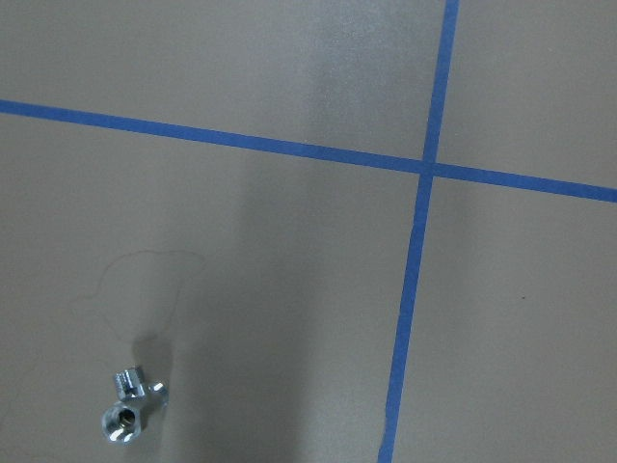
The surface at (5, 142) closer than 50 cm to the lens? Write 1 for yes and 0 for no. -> 1
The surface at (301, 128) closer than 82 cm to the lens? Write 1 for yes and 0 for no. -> 1
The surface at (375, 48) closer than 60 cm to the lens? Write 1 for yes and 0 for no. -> 1
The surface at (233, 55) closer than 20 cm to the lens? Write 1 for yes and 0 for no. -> 0
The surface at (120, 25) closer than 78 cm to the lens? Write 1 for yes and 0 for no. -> 1
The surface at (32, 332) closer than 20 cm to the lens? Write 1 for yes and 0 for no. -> 0
